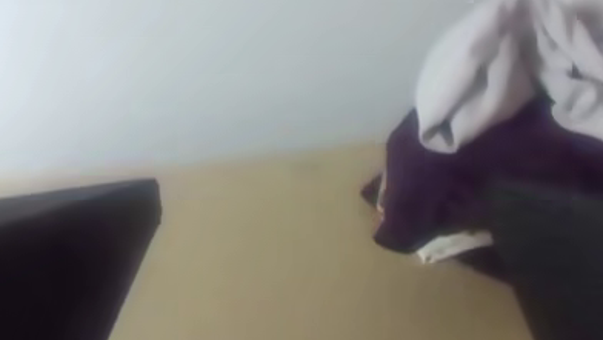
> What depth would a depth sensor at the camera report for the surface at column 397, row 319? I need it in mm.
327 mm.
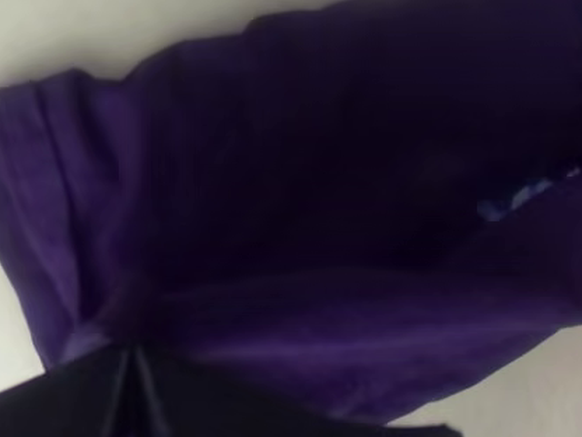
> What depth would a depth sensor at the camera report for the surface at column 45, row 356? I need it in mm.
189 mm.
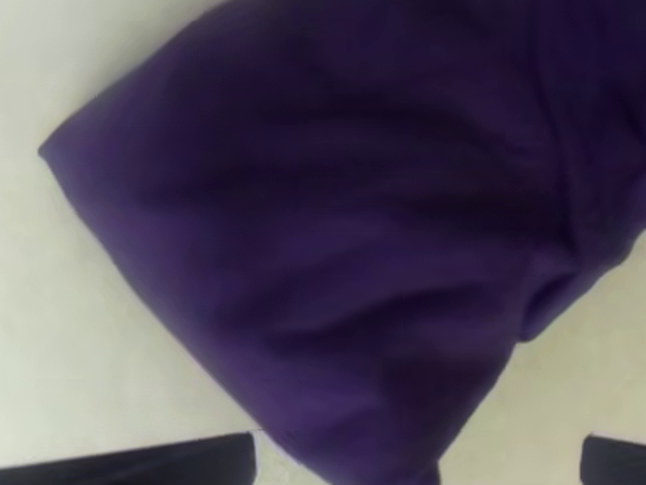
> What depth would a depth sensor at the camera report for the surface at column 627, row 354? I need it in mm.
289 mm.
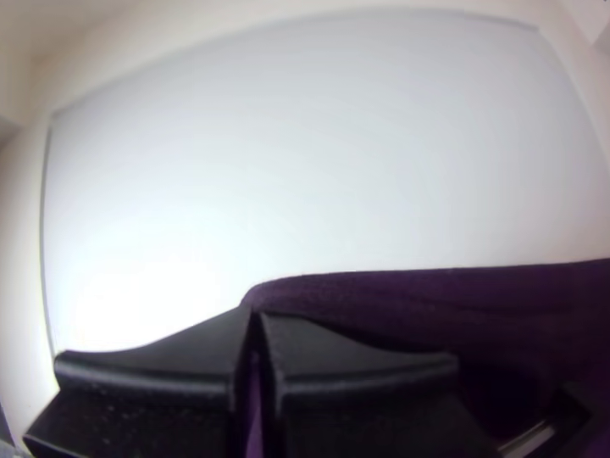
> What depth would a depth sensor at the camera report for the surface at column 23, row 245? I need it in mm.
620 mm.
